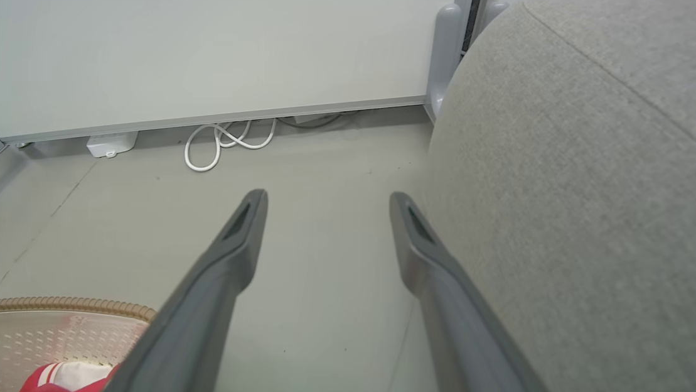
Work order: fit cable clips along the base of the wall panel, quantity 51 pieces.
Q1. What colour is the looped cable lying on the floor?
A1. The looped cable is white.

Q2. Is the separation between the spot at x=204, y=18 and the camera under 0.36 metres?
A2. no

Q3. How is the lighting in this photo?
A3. Even and fairly bright

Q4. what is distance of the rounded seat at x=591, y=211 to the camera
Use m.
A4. 0.130

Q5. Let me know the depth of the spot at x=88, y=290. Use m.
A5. 0.444

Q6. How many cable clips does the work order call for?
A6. The work order calls for 51 cable clips.

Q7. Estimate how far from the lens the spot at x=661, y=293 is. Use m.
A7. 0.102

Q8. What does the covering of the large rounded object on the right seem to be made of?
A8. It seems to be covered in woven fabric.

